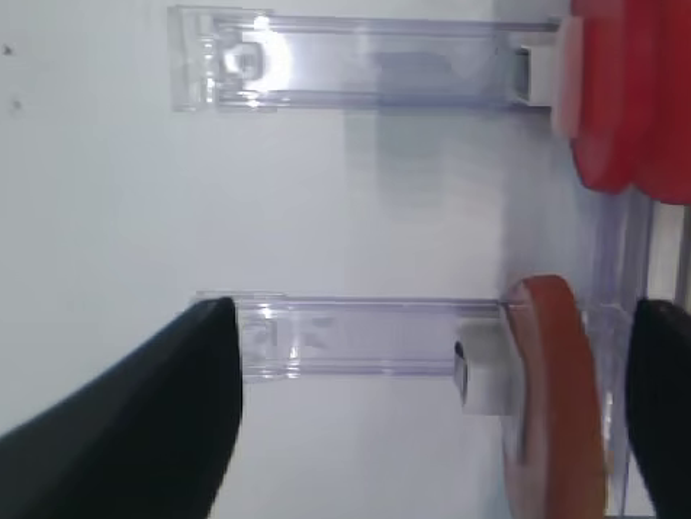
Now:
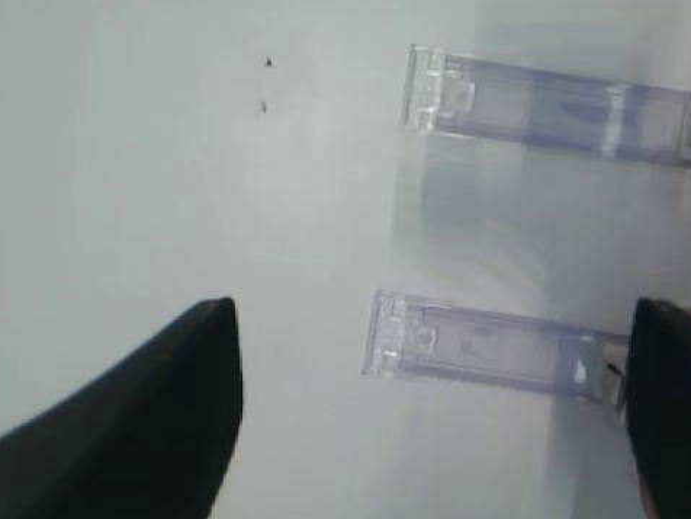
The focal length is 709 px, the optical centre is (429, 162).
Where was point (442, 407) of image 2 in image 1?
[288, 403]
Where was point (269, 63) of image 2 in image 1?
[8, 51]
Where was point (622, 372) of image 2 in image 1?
[460, 352]
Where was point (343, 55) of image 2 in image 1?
[93, 31]
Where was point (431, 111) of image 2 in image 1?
[213, 83]
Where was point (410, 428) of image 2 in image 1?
[257, 428]
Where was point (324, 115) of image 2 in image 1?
[87, 104]
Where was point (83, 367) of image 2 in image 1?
out of view
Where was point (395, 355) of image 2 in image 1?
hidden
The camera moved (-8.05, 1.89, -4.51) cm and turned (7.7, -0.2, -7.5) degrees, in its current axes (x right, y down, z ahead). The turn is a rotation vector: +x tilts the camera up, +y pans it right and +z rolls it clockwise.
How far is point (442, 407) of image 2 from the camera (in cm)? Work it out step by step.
Match in image 1: (288, 403)
Lens distortion: small
Without the rotation = (288, 403) rotated by (-7.7, 0.2, 7.5) degrees = (244, 492)
Shift in x = 244 − 442 = -198 px
Pixels from centre = 244 − 429 = -185 px
Depth = (focal length × move right − pixels from centre × move ahead) ÷ shift = (709 × (-8.05) − (-185) × (-4.51)) ÷ (-198) = (-5707.45 − 834.35) ÷ (-198) = -6541.8 ÷ (-198) = 33.0 cm
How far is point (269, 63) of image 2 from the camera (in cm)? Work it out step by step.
Match in image 1: (8, 51)
Lens distortion: small
Without the rotation = (8, 51) rotated by (-7.7, 0.2, 7.5) degrees = (30, 94)
Shift in x = 30 − 269 = -239 px
Pixels from centre = 30 − 429 = -399 px
Depth = (focal length × move right − pixels from centre × move ahead) ÷ shift = (709 × (-8.05) − (-399) × (-4.51)) ÷ (-239) = (-5707.45 − 1799.49) ÷ (-239) = -7506.94 ÷ (-239) = 31.4 cm
